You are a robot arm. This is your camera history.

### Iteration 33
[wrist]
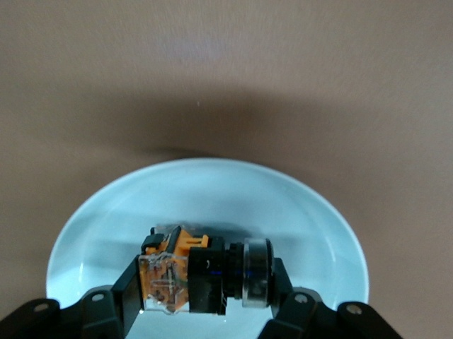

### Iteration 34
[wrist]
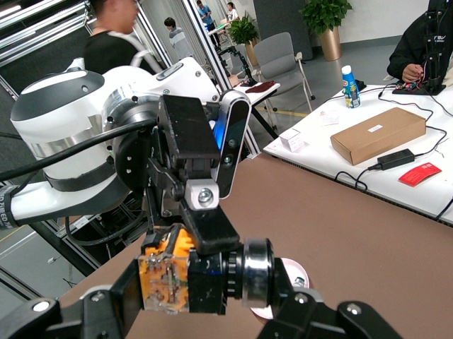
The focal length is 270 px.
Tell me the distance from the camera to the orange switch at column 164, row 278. 13 centimetres.
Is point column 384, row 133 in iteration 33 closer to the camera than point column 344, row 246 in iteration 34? Yes.
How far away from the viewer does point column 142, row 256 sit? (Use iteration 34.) 14 centimetres.
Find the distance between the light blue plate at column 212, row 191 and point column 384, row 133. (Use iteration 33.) 10 centimetres.
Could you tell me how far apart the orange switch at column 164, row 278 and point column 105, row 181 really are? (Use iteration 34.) 20 centimetres.
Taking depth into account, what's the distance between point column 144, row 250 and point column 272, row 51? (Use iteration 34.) 334 centimetres.
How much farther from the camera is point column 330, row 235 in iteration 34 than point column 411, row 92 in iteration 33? 70 centimetres.
